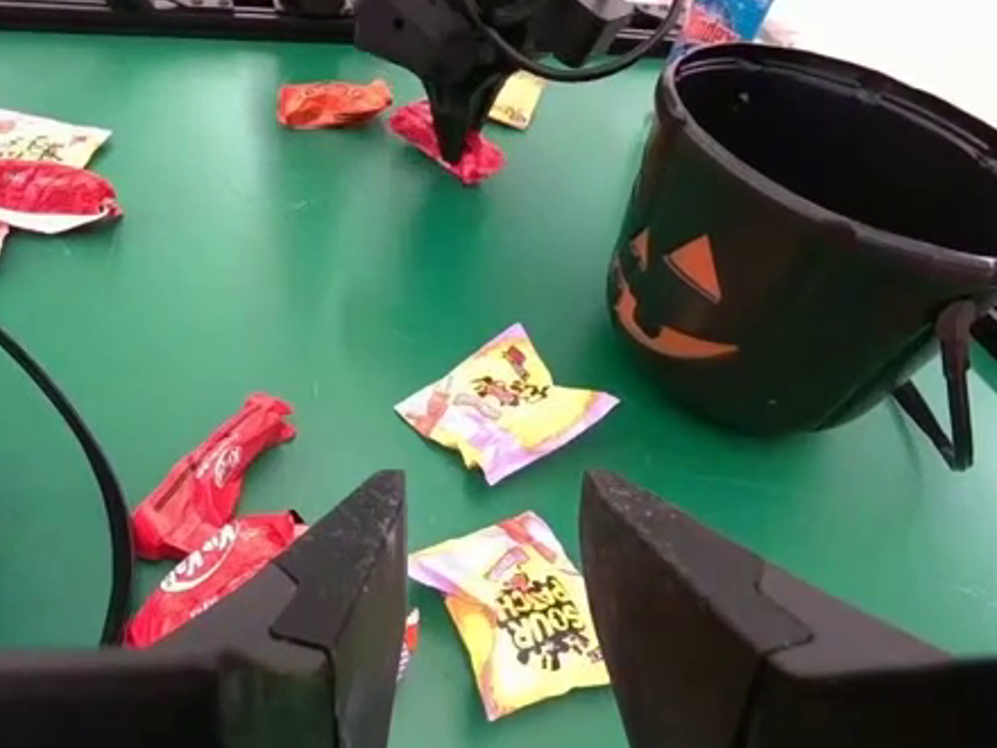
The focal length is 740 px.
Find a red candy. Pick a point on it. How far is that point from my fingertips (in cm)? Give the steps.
Where the fingertips would meet: at (497, 511), depth ≈ 10.9 cm
Red candy: at (182, 515), depth ≈ 27.9 cm
Ahead = object depth - fingertip depth = 27.9 - 10.9 = 17.0 cm
Right of the fingertips ≈ -10.2 cm
Down from the fingertips ≈ 3.1 cm
Distance = sqrt(ahead^2 + right^2 + down^2) = sqrt(17.0^2 + (-10.2)^2 + 3.1^2) = 20.1 cm
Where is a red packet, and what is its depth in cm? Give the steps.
Pixel: (318, 105)
Opposite edges: (277, 106), (390, 102)
Size in the image = sqrt((390 - 277)^2 + (106 - 102)^2) = 113 px
Physical size ≈ 7.9 cm
Depth = focal length * physical size / size in the image = 740 * 7.9 / 113 = 51.7 cm
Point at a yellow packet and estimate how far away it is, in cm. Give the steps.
Pixel: (504, 572)
Opposite edges: (479, 531), (541, 699)
Size in the image = sqrt((541 - 479)^2 + (699 - 531)^2) = 179 px
Physical size ≈ 6.8 cm
Depth = focal length * physical size / size in the image = 740 * 6.8 / 179 = 28.1 cm
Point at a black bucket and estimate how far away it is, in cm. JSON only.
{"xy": [821, 277], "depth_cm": 27.8}
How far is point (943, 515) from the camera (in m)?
0.356
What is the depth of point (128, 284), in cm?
37.9
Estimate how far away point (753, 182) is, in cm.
27.2
